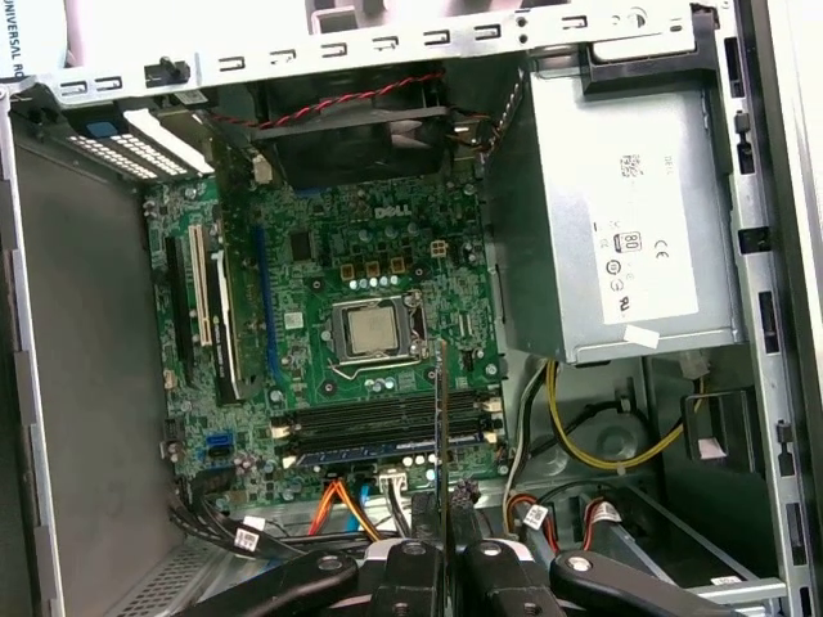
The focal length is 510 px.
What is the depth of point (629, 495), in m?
0.356
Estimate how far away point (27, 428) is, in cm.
21.9
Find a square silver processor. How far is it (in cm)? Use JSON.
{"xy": [376, 330], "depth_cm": 36.4}
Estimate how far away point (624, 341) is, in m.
0.228
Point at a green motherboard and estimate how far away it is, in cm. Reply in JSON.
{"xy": [338, 289], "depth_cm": 37.0}
